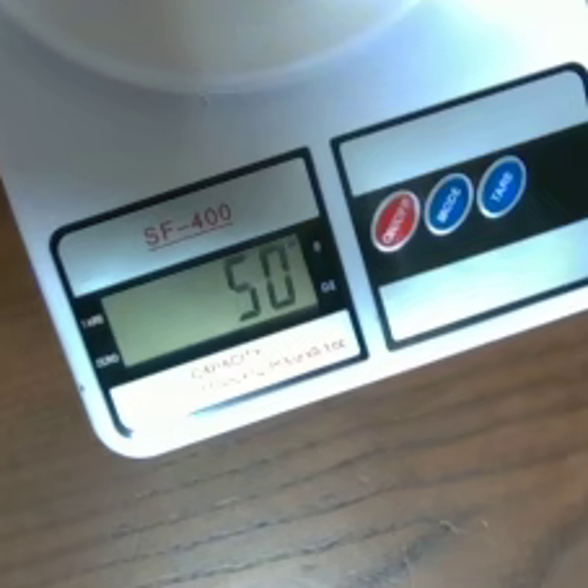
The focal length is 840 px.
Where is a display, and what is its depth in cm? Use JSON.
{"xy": [249, 288], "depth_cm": 21.1}
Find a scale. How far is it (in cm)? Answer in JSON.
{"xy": [319, 190], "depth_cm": 20.8}
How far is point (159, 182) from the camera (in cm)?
20.3
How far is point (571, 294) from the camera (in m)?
0.220
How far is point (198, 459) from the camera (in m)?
0.233
